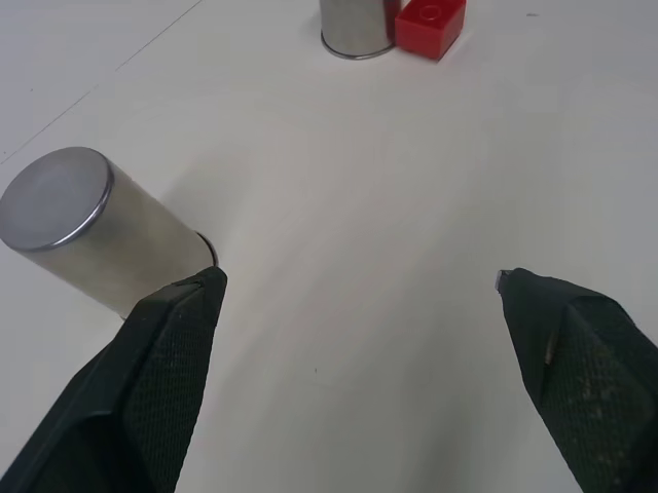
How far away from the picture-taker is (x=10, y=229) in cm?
14.7

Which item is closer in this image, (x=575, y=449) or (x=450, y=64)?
(x=575, y=449)

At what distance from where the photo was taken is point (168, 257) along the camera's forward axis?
185 millimetres

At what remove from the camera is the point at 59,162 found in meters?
0.159

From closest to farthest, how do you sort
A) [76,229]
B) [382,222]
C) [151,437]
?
[151,437] → [76,229] → [382,222]

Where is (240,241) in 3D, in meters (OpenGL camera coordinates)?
(-0.047, 0.003, -0.217)

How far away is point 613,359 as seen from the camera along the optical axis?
61 mm

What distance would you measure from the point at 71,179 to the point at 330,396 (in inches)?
5.29

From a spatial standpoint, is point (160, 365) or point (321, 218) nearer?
point (160, 365)

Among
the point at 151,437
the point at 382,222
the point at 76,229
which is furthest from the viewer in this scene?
the point at 382,222

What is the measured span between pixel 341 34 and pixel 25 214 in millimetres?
196

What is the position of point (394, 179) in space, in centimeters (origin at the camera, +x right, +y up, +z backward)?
(3.5, 3.7, -21.6)

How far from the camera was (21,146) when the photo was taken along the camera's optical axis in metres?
0.281

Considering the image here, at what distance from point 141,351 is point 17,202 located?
131 mm

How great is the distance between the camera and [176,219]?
0.198 m

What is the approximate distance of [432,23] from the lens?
235 millimetres

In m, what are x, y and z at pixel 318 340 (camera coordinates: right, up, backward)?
(-0.005, -0.042, -0.185)

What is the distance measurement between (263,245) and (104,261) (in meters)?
0.077

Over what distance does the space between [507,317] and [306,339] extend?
0.107 metres

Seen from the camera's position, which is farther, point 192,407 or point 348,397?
point 348,397

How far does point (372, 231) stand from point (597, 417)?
147 mm

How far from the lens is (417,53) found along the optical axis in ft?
0.823

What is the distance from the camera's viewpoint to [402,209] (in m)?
0.208
